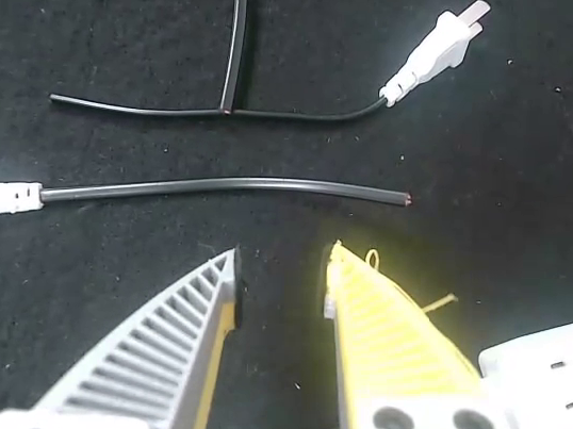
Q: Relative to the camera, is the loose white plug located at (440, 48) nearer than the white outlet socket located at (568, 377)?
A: no
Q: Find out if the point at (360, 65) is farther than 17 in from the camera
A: no
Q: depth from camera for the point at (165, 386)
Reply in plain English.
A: Relative to the camera, the point at (165, 386) sits at a depth of 8.1 cm.
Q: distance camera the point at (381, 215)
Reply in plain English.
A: Measured from the camera, the point at (381, 215) is 18.2 cm away.
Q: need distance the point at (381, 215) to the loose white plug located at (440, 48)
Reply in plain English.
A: As the crow flies, the point at (381, 215) to the loose white plug located at (440, 48) is 7.0 cm.
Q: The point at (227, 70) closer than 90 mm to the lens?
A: no
